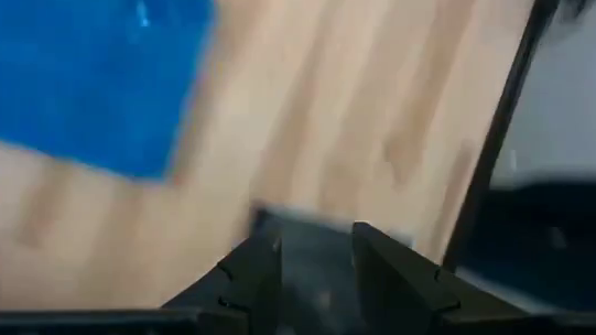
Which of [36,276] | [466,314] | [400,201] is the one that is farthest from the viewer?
[400,201]

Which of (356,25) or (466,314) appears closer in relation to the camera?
(466,314)

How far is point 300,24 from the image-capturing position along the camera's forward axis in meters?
0.289

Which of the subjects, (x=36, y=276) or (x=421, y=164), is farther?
(x=421, y=164)

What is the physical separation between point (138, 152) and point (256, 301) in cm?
22.1

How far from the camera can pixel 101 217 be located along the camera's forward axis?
24.8 centimetres

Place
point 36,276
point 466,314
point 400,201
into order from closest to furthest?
point 466,314 < point 36,276 < point 400,201

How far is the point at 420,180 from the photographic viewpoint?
0.339 metres

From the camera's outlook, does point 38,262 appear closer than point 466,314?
No

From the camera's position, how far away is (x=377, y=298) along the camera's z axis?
0.274ft

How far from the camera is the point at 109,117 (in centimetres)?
24.5

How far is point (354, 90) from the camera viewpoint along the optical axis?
309 millimetres

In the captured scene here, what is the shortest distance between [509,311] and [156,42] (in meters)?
0.262

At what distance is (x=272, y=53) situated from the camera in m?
0.283

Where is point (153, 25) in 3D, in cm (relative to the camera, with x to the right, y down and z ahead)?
(-10.2, -10.0, 25.1)

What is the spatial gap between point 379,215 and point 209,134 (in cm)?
16.7

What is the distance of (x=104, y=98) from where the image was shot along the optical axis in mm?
242

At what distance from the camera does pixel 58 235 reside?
0.239 metres

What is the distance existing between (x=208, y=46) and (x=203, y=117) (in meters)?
0.052

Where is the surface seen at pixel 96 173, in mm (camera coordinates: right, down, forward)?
(-141, 4, 244)

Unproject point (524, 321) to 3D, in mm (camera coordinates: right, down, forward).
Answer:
(26, 17, 40)

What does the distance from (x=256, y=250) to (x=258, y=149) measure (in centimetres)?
20.4

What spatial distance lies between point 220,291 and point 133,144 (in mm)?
217
